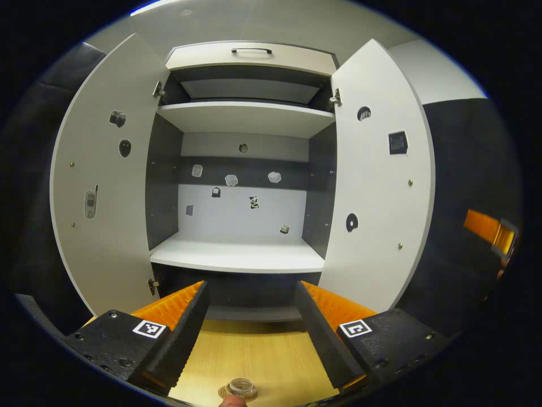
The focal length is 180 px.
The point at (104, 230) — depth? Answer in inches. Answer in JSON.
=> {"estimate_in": 8.1}
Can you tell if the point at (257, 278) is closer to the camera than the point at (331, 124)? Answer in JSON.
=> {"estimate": false}
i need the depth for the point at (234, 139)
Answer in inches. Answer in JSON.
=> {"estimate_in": 23.9}
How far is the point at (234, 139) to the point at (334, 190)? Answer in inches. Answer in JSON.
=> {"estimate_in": 15.9}
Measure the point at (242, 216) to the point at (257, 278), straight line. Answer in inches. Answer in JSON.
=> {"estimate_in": 10.9}
